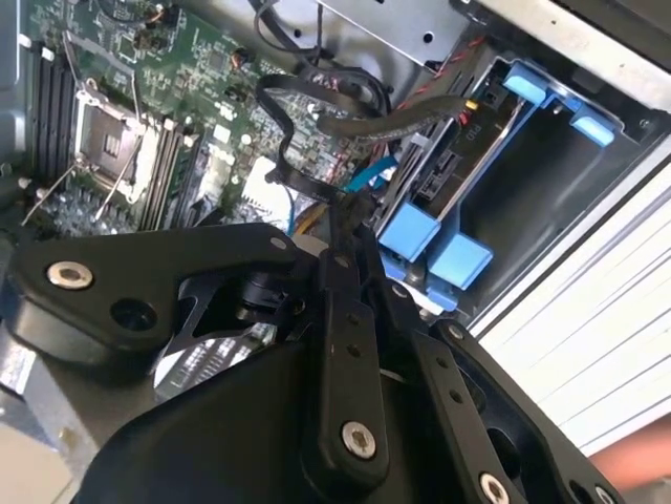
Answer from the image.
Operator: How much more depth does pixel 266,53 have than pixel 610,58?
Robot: About 18.2 cm
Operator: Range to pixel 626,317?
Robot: About 36.0 cm
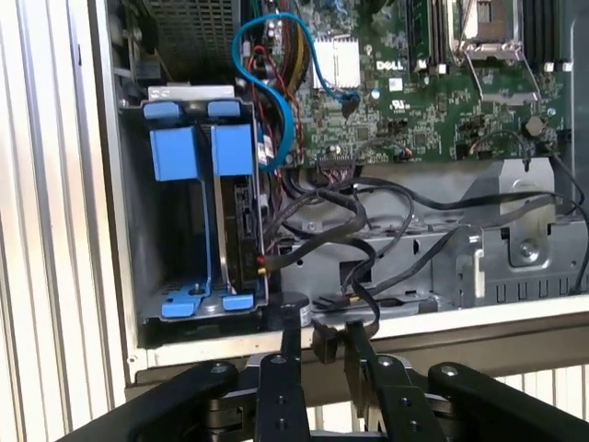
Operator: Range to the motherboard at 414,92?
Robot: About 35.1 cm
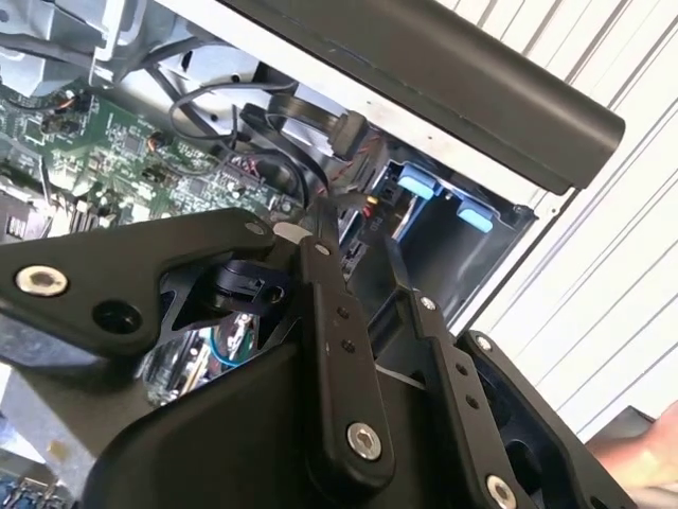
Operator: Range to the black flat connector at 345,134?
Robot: About 13.5 cm
